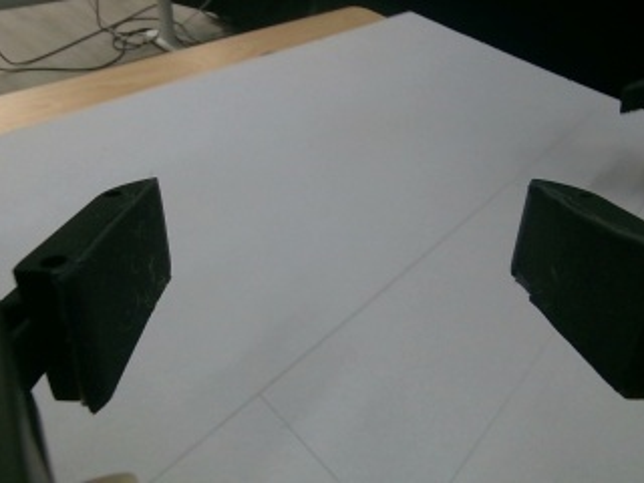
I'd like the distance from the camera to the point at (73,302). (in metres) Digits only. 0.066
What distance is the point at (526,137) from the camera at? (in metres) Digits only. 0.441
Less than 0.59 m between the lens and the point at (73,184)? Yes.
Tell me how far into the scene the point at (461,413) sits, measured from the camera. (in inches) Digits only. 9.0
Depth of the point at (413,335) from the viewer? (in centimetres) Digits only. 25.8
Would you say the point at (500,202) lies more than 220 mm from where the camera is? Yes.
